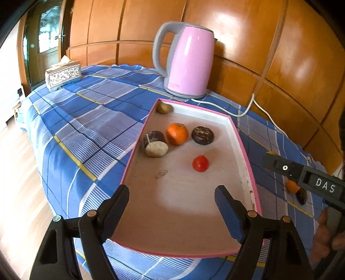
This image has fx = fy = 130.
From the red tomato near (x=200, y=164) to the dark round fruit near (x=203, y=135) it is 67 mm.
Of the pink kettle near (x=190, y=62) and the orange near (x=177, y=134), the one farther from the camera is the pink kettle.
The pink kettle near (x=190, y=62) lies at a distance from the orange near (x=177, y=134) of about 243 mm.
